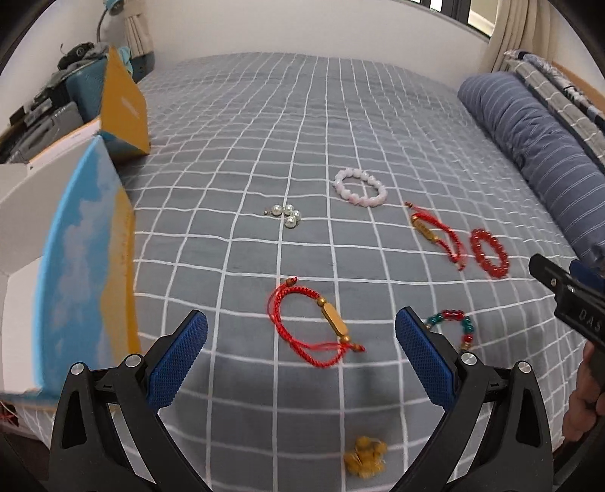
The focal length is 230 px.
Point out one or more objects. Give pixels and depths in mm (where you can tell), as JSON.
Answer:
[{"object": "red cord bracelet", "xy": [310, 327]}, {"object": "multicolour bracelet", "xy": [456, 327]}, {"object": "bed", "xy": [303, 114], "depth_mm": 449}, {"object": "pink bracelet", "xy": [360, 187]}, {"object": "box", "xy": [87, 265]}, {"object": "red bead bracelet", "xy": [489, 254]}]

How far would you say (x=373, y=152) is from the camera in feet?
1.171

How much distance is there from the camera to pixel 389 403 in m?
0.140

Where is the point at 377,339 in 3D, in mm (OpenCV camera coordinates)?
(63, 74, 171)

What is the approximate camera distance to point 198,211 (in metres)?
0.240

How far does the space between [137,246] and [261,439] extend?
0.222 metres

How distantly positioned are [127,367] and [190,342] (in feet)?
0.114

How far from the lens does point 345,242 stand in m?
0.225

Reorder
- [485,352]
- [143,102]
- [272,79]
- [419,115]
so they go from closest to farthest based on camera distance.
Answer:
1. [485,352]
2. [143,102]
3. [419,115]
4. [272,79]

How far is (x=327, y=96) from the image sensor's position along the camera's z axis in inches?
21.05

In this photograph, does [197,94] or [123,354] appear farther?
[197,94]

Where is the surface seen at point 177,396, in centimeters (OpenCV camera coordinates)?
(-9.3, 11.3, 13.3)

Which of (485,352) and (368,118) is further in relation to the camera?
(368,118)

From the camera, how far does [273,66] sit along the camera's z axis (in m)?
0.670

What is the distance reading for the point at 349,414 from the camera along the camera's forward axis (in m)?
0.136

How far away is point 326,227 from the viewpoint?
9.30 inches

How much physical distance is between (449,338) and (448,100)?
95.2cm

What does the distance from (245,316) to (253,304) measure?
0.012m
